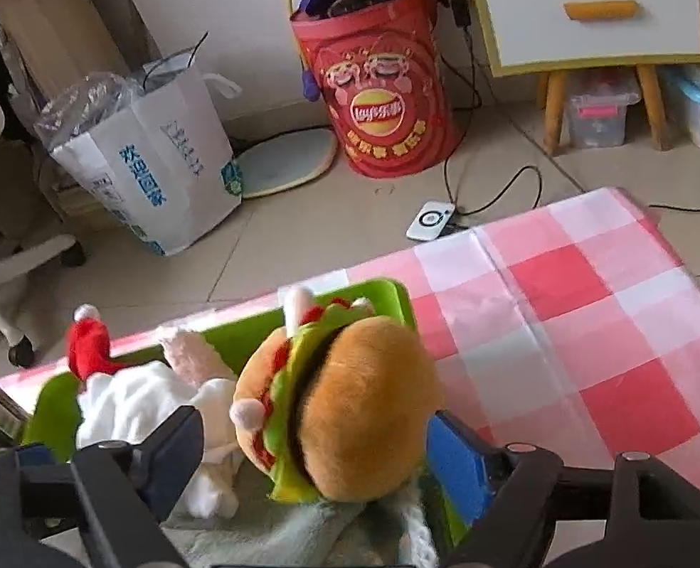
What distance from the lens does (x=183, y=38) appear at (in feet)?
3.762

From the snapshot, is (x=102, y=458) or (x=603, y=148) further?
(x=603, y=148)

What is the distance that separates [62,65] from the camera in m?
1.027

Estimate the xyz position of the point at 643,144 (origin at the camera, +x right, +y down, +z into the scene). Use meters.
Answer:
(0.559, -0.264, 0.873)

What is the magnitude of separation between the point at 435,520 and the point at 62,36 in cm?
128.4

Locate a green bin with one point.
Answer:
(369, 290)

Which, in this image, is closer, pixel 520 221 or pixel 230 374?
pixel 230 374

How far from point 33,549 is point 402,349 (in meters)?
0.140

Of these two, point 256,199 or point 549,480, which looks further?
point 256,199

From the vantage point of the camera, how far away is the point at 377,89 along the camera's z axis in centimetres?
90.3

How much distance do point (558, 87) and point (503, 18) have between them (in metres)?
0.170

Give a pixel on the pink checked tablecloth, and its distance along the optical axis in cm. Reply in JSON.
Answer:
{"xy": [593, 343], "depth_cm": 29.1}

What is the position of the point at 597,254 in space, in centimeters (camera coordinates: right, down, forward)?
(17.1, -2.1, 33.8)

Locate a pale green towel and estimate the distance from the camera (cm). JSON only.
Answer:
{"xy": [259, 534], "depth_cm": 18.4}

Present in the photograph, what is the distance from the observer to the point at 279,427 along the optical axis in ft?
0.577

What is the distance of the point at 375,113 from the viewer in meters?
0.937

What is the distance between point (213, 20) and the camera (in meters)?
1.097

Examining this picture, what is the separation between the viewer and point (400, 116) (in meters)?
0.939

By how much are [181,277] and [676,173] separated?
96.1 centimetres

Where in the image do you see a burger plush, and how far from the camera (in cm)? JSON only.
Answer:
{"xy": [351, 414], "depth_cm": 16.8}

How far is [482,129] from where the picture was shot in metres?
1.048
